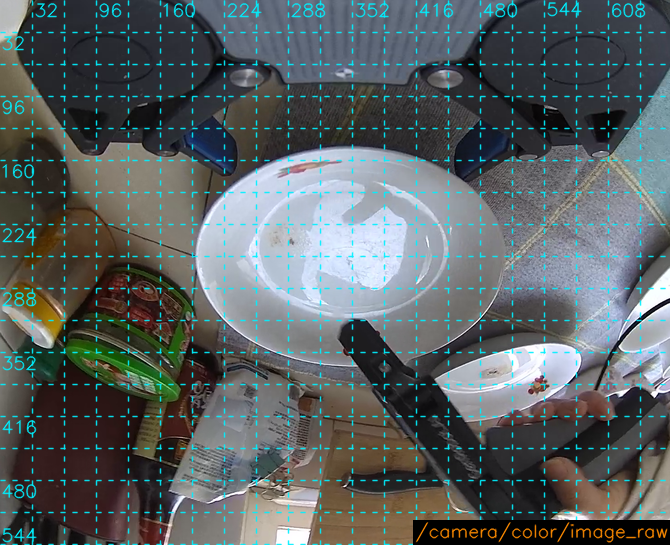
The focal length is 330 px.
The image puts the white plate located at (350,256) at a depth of 21.6 cm.
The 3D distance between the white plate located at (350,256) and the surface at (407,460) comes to 27.7 cm.
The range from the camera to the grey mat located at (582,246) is 19.8 cm.
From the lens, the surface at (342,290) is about 23.9 cm away.
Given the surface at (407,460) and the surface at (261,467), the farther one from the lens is the surface at (407,460).
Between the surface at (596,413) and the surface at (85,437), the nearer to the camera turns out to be the surface at (596,413).
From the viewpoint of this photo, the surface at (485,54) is 4.4 cm away.
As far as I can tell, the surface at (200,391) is 29.7 cm from the camera.
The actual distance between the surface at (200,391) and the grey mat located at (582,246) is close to 35.6 cm.
